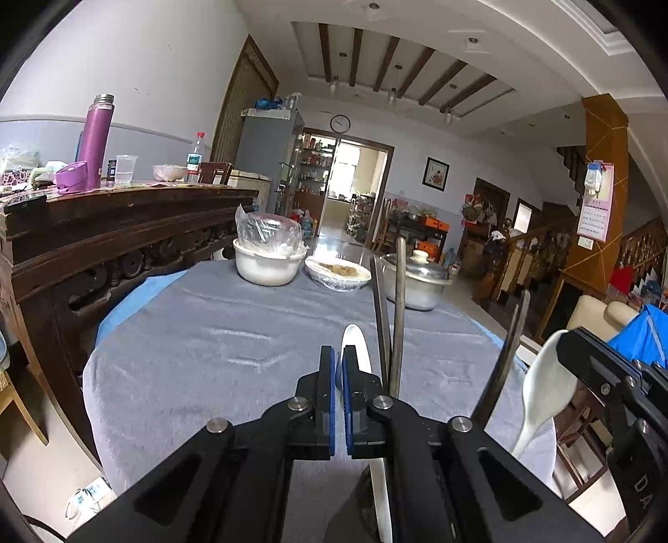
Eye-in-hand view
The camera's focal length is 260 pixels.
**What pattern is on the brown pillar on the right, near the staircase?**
Diamond-shaped crisscross lines

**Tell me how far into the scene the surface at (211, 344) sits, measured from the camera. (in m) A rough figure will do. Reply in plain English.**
That's 0.3 m.

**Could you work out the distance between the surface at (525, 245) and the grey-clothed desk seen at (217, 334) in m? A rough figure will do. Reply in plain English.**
It's about 3.6 m.

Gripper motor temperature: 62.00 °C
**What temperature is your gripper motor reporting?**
62.00 °C

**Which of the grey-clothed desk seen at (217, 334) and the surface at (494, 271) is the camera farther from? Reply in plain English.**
That would be the surface at (494, 271).

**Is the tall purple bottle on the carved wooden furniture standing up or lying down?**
The purple bottle is standing upright.

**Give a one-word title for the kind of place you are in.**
Home

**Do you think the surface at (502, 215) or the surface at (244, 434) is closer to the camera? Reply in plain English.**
Pretty sure it's the surface at (244, 434).

